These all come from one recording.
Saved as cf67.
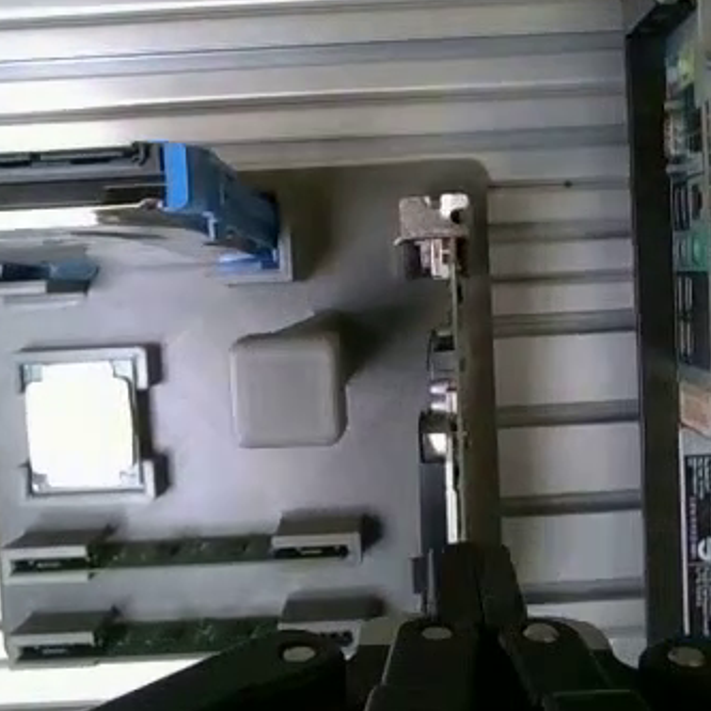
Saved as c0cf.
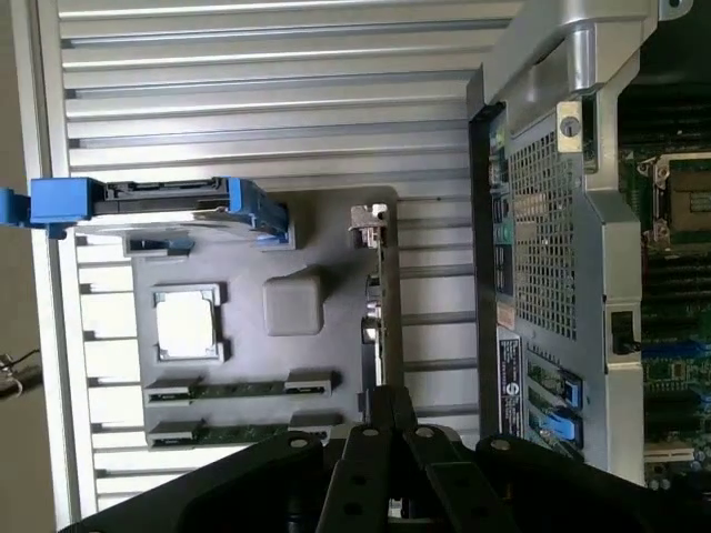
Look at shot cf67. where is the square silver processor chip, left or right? Left
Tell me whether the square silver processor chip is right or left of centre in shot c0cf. Left
